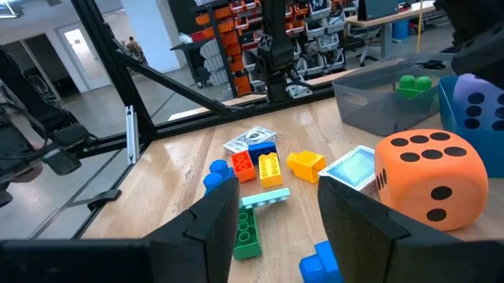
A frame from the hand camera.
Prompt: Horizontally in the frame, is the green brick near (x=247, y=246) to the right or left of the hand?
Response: left

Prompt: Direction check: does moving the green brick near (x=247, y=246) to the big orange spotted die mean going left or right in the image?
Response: right

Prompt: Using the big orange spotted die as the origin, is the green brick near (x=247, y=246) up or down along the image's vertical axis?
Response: down

